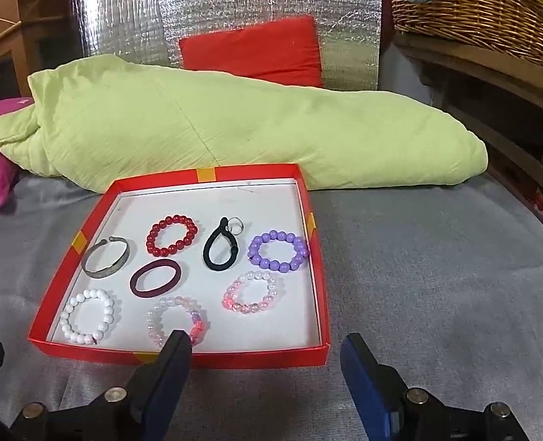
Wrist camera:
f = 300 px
> How far is the spot at pixel (73, 136) from me, looking through this camera? Tell me briefly.
About 0.368 m.
> How far is the spot at pixel (378, 205) from me, looking through this camera? Tell me briefly.
About 0.377 m.
> How far is the spot at pixel (381, 344) from me, looking through this camera? Tell me briefly.
About 0.215 m.
